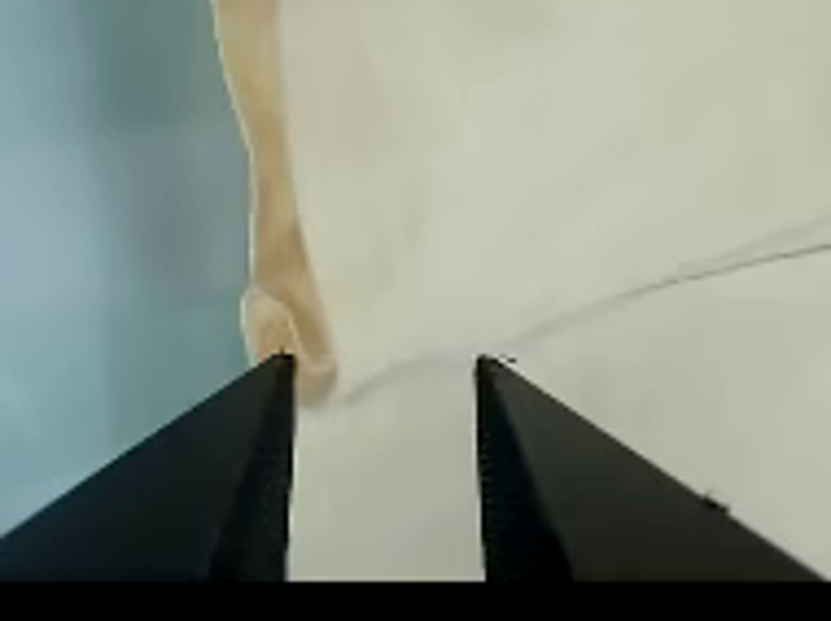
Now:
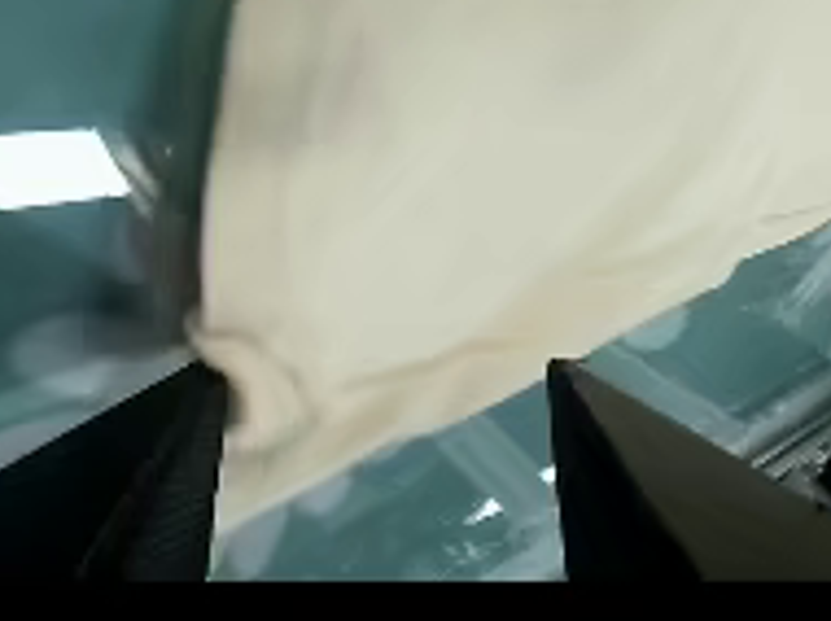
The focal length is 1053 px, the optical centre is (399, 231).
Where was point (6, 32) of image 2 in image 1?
out of view
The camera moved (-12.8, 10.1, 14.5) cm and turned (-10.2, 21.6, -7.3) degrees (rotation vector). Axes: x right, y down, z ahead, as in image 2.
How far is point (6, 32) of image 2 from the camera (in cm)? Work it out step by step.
Same point in image 1: out of view, so can't triangulate
Estimated depth ≈ 12.5 cm
